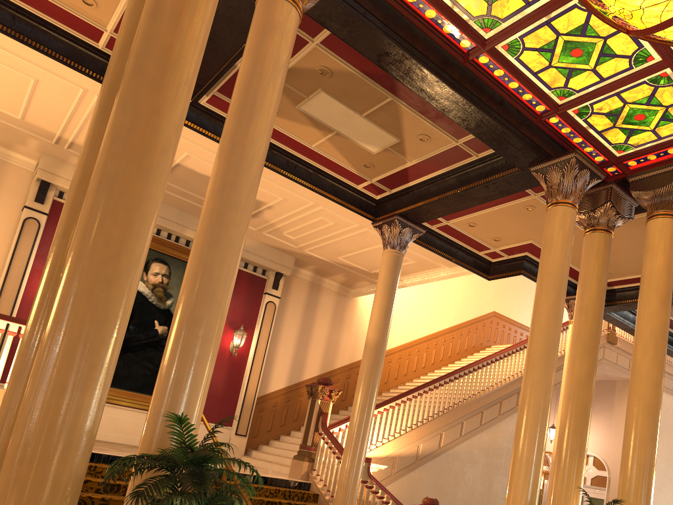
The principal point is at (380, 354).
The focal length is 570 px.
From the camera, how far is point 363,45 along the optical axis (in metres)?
5.53

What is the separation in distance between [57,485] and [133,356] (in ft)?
30.8

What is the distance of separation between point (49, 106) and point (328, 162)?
4278mm

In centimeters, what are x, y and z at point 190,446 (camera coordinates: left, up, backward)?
(106, -52, -321)

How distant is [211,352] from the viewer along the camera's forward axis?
3957 mm

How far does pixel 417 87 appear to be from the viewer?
601 cm

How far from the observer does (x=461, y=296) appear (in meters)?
17.6

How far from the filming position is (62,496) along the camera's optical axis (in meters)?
2.63

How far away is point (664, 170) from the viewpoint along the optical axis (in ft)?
21.6

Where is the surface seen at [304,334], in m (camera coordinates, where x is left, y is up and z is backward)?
(1.90, 0.49, -14.09)

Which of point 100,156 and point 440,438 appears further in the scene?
point 440,438

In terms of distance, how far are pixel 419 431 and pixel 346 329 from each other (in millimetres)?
4592

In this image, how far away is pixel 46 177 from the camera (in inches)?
400

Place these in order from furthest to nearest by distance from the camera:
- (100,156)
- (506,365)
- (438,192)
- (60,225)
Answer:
(506,365) > (438,192) > (60,225) > (100,156)

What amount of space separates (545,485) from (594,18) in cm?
1537

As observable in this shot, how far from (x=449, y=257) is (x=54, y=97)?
6751 mm

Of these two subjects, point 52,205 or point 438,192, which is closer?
point 438,192

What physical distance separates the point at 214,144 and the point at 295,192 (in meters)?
1.62

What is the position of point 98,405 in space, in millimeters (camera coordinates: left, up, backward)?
(1369, -247, -2768)

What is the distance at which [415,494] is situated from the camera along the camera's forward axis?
440 inches

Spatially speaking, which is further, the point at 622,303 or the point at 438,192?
the point at 622,303

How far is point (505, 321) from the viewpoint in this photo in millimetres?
18907

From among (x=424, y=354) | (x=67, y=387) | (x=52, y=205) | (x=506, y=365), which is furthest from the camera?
(x=424, y=354)
